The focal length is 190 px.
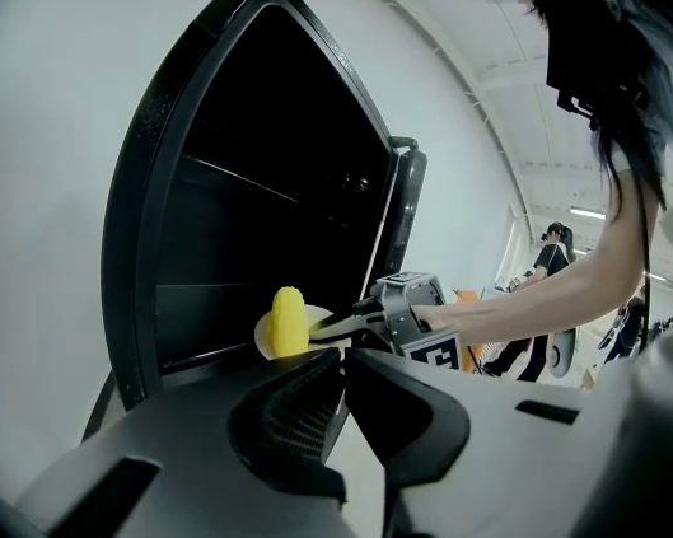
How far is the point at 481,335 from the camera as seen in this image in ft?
0.630

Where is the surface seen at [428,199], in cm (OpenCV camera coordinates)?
(70.1, -52.8, 131.8)

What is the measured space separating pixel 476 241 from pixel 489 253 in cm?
67.3

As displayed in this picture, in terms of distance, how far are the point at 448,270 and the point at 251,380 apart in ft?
6.761

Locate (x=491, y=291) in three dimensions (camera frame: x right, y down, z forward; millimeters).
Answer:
(2368, 395, 2465)

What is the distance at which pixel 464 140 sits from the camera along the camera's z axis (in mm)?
1412

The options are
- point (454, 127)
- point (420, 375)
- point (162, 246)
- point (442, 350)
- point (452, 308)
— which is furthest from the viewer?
point (454, 127)

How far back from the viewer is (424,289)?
25.1 cm

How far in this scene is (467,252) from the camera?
192.2 centimetres

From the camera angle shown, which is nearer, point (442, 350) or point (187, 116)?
point (187, 116)

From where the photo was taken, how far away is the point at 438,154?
1.260 metres

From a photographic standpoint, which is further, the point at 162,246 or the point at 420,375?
the point at 162,246

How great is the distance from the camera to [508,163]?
2.100m

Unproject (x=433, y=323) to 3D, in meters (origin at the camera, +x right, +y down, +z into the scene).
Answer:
(0.112, 0.065, 0.207)

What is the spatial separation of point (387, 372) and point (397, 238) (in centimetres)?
30.5

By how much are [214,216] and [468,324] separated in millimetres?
496

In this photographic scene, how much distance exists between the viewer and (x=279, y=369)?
0.272 ft

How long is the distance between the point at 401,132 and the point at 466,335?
129.9 cm

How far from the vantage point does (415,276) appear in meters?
0.262

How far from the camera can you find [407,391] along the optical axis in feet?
0.211

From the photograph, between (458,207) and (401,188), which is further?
(458,207)

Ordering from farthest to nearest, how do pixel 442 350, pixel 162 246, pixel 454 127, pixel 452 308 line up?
pixel 454 127 → pixel 162 246 → pixel 452 308 → pixel 442 350

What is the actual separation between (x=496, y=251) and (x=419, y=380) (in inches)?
142.58
